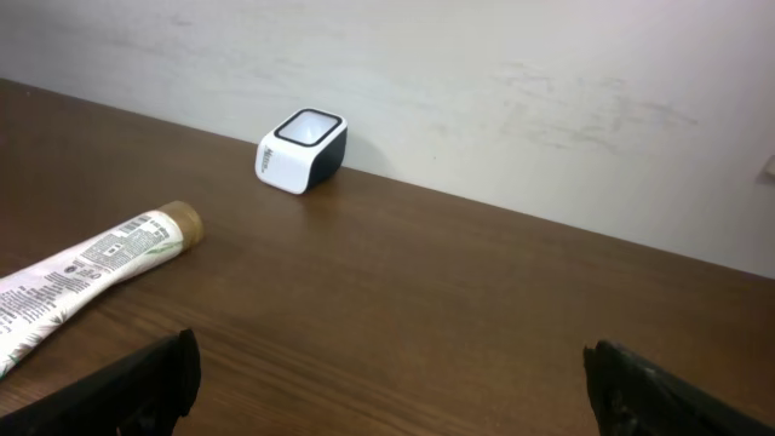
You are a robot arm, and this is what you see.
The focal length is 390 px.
**Is the white tube at (50, 290) positioned less than 5in from the arm's fingertips?**
Nope.

